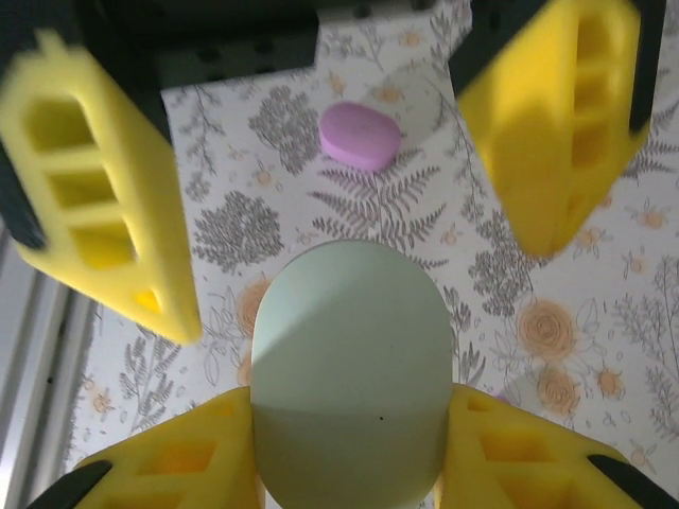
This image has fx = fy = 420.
The lilac oval case has a width of 2.3 inches.
Measured from the camera, the lilac oval case is 11.5 inches away.
